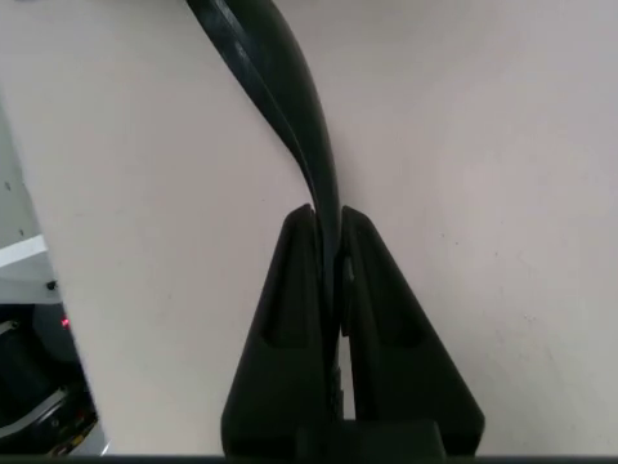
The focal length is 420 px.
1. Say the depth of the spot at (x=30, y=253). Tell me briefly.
Relative to the camera, the spot at (x=30, y=253) sits at a depth of 411 mm.
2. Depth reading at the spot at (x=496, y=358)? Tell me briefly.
In camera coordinates, the spot at (x=496, y=358) has a depth of 152 mm.
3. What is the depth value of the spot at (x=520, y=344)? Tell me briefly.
The spot at (x=520, y=344) lies at roughly 154 mm from the camera.
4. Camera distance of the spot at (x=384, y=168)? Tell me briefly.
Measured from the camera, the spot at (x=384, y=168) is 161 mm away.
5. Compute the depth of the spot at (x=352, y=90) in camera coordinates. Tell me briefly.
From the viewpoint of this photo, the spot at (x=352, y=90) is 167 mm away.
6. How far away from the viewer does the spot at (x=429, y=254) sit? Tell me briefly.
The estimated depth of the spot at (x=429, y=254) from the camera is 157 mm.
